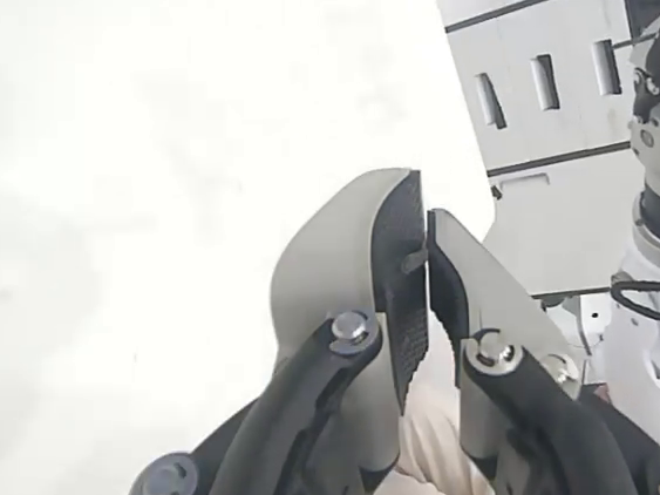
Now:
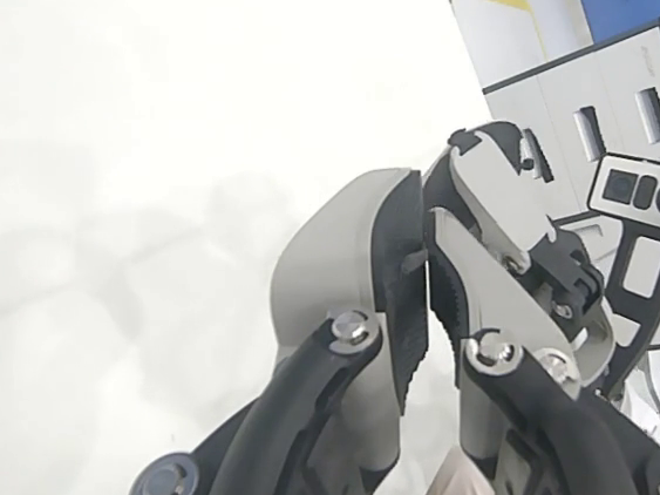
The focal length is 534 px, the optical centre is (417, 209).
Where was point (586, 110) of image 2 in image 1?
[542, 58]
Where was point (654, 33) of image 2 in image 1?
out of view
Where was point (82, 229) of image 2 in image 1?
[31, 151]
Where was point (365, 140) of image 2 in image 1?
[327, 72]
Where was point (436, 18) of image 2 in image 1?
out of view
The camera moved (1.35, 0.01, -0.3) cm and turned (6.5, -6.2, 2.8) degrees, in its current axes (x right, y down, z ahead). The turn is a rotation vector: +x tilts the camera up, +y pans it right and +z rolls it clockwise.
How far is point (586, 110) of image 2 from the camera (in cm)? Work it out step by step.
Match in image 1: (542, 58)
Lens distortion: small
With the camera's turn undone = (542, 58) rotated by (-6.5, 6.2, -2.8) degrees = (594, 111)
Parallax in x = 594 - 586 = 8 px, too small to triangulate
Depth: about 112.5 cm
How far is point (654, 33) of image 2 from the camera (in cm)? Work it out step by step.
Match in image 1: out of view, so can't triangulate
Depth: about 104.0 cm
